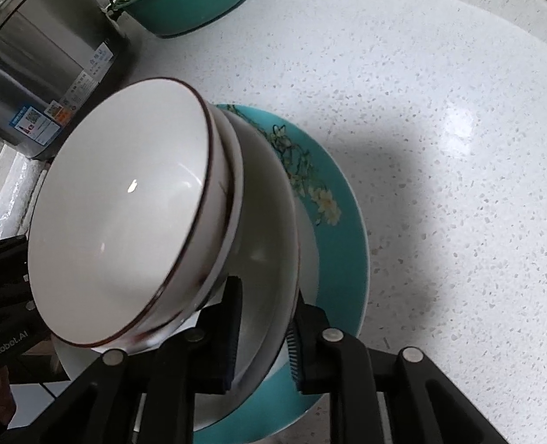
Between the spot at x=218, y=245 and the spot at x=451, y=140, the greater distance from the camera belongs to the spot at x=451, y=140.
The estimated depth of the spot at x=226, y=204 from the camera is 3.8 inches.
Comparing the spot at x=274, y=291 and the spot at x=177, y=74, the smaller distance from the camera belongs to the spot at x=274, y=291.
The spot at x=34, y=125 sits 9.4 inches from the camera.
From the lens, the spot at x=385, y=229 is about 6.2 inches away.
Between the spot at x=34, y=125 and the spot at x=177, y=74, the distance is 8.5 inches.
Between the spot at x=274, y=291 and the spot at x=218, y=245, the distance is 1.1 inches.
